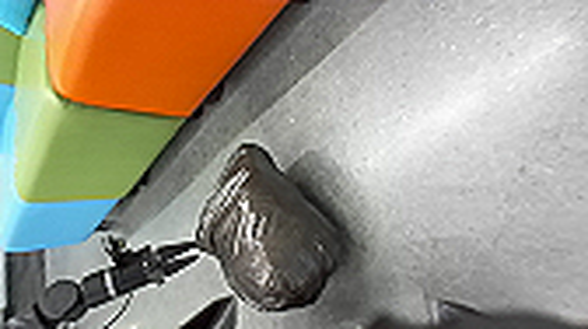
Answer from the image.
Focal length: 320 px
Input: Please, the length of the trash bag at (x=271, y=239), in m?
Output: 0.281 metres
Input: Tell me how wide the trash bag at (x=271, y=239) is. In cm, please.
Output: 19.9 centimetres
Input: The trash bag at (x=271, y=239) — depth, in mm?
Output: 562 millimetres
